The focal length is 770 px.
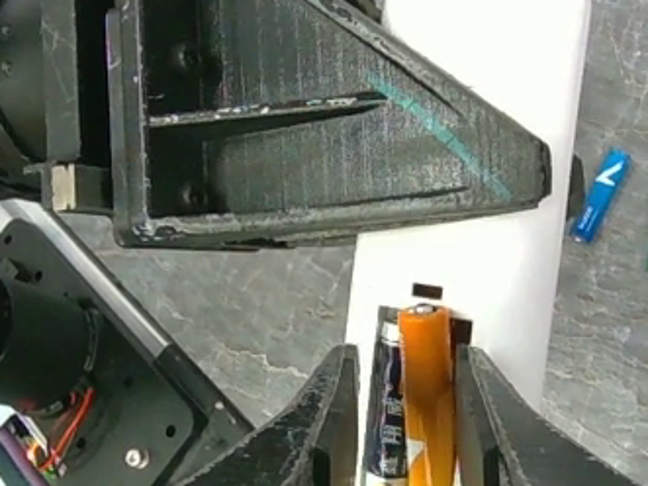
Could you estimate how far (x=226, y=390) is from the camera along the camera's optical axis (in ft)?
1.270

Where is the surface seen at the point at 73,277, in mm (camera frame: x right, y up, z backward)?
(-139, -20, -449)

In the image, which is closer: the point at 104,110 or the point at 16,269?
the point at 104,110

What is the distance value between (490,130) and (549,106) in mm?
17

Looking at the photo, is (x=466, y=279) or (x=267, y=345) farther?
(x=267, y=345)

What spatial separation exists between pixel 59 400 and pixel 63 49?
27.8 cm

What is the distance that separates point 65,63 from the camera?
0.171 m

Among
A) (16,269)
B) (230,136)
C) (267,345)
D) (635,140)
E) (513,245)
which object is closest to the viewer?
(513,245)

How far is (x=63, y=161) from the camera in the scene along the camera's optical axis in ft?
0.556

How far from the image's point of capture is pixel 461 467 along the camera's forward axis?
14.6cm

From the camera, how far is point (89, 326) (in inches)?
16.46

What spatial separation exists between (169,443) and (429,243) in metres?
0.265

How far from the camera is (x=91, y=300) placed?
17.06 inches

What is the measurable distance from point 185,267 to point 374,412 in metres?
0.281

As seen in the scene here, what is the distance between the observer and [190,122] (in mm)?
161

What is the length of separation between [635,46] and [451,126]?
0.788ft

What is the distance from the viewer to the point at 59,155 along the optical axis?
172mm

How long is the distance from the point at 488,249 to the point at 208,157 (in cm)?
6.4

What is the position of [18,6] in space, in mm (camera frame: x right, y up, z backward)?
(-74, 57, -198)

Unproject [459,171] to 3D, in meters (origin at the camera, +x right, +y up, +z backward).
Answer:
(0.025, 0.013, -0.142)

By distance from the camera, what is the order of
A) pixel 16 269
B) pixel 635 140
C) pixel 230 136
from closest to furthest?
1. pixel 230 136
2. pixel 635 140
3. pixel 16 269

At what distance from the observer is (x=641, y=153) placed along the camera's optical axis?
1.058ft

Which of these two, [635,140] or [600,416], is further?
[635,140]
